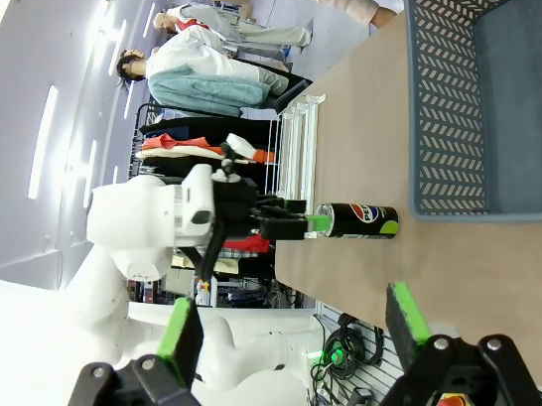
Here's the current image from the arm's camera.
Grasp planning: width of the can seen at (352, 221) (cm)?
~5.2 cm
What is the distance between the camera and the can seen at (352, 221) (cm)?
~54.4 cm
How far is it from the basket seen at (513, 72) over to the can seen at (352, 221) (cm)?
~31.8 cm
